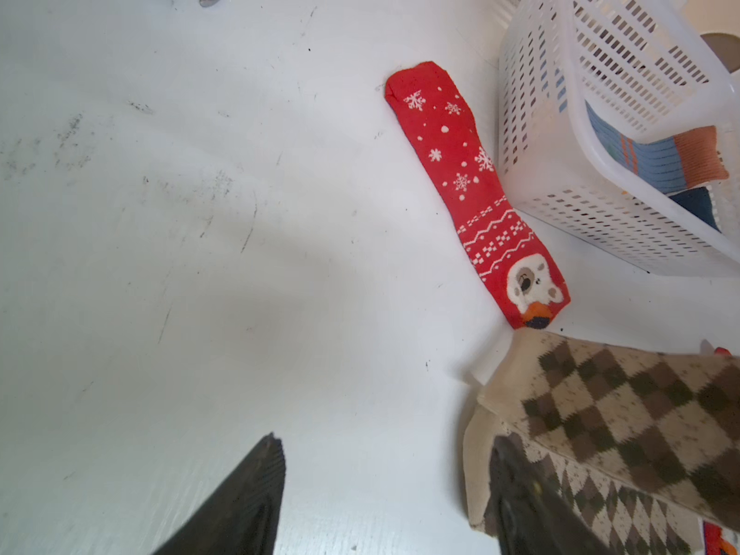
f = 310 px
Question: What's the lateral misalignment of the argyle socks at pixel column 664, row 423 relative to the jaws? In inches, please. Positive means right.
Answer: +5.3

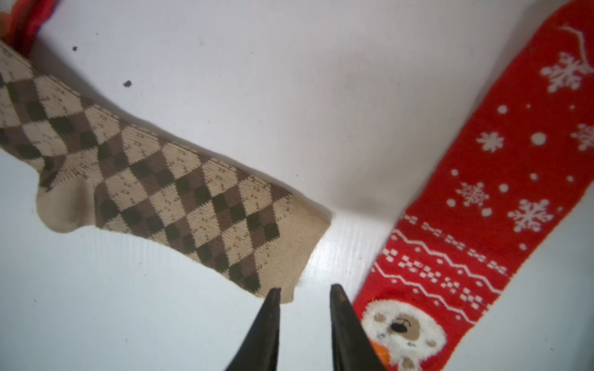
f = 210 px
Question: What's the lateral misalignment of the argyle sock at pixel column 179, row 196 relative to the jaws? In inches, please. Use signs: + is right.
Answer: -3.5

